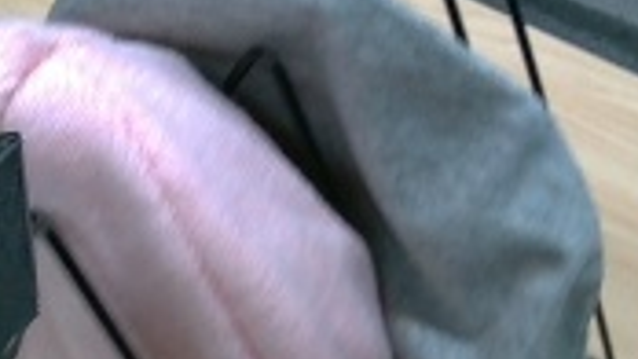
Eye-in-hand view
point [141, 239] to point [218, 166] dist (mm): 20
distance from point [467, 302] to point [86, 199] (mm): 88
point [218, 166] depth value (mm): 152
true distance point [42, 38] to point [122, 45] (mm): 19
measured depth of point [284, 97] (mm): 185
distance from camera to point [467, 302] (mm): 184
